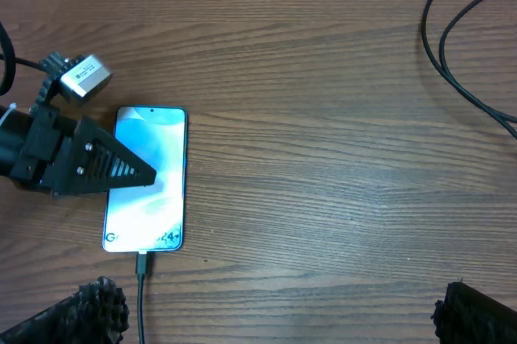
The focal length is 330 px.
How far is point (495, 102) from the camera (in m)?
0.333
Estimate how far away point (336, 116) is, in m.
0.351
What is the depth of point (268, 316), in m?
0.310
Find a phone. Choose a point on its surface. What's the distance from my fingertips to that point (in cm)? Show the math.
Where the fingertips would meet: at (286, 297), depth ≈ 9.5 cm
Phone: at (144, 209), depth ≈ 34.0 cm
Forward = object depth - fingertip depth = 34.0 - 9.5 = 24.5 cm
Right of the fingertips ≈ -15.0 cm
Down from the fingertips ≈ -0.2 cm
Total distance = √(forward² + right² + down²) = √(24.5² + (-15.0)² + (-0.2)²) = 28.7 cm
